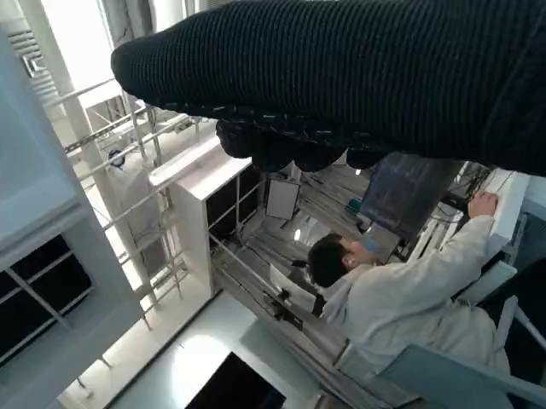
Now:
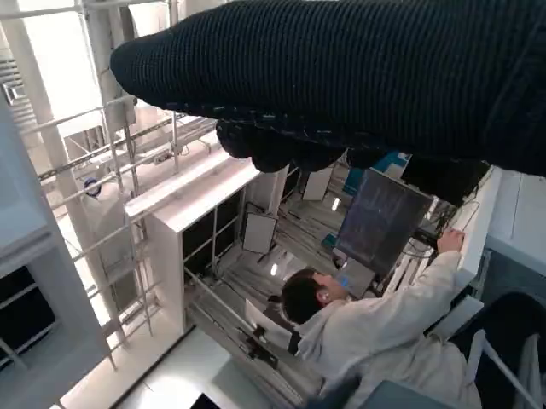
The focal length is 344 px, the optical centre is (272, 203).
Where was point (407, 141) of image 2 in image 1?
on the gripper
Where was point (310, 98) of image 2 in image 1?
on the gripper
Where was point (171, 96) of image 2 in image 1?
on the gripper
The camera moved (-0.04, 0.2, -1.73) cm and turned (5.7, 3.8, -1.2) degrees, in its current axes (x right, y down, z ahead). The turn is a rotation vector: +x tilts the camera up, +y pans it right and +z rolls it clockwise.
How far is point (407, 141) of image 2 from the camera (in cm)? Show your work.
Same point in image 1: it moves with the camera, so can't triangulate
Depth by eye ≈ 6.3 cm
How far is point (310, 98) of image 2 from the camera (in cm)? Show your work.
Same point in image 1: it moves with the camera, so can't triangulate
Depth by eye ≈ 6.5 cm
